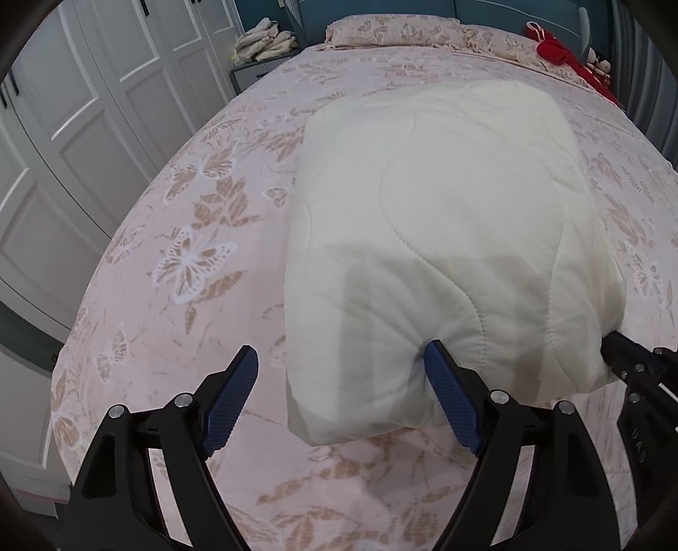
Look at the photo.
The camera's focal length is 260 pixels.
the pink butterfly bedspread seen at (178, 237) depth estimate - 30.1 centimeters.
dist the surface at (329, 201) to the cream quilted blanket seen at (440, 237) - 6.1 centimeters.
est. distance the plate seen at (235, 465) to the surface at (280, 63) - No plate in this image.
